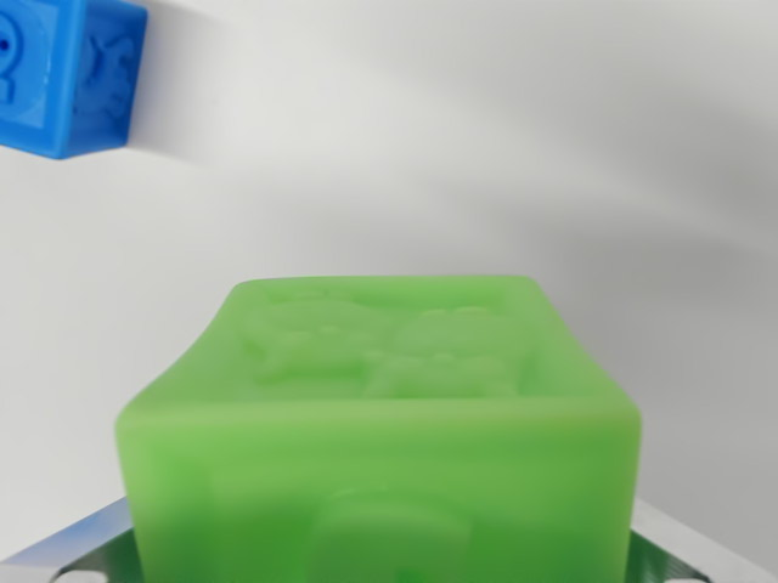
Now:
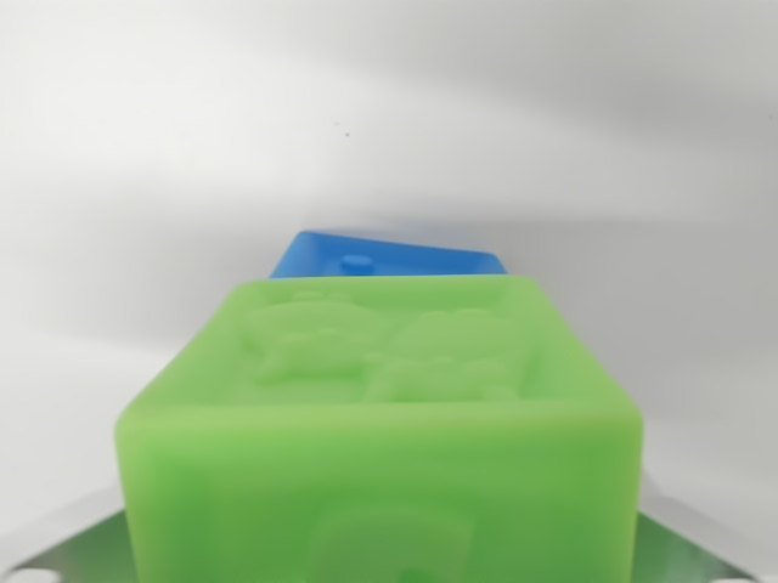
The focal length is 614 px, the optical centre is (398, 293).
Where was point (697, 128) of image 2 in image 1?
out of view
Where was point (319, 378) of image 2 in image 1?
moved
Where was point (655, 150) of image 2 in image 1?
out of view
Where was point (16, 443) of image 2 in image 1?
out of view
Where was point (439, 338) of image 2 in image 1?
moved
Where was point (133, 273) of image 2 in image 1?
out of view
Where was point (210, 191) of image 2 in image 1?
out of view
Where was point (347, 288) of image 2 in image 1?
moved
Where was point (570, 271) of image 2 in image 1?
[202, 32]
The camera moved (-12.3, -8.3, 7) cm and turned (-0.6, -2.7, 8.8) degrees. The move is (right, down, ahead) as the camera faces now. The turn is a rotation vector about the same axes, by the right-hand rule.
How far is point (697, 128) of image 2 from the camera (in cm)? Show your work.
Match in image 1: out of view, so can't triangulate
Estimated depth ≈ 15.4 cm
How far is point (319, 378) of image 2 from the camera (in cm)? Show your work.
Match in image 1: it moved, so can't triangulate
Estimated depth ≈ 8.5 cm
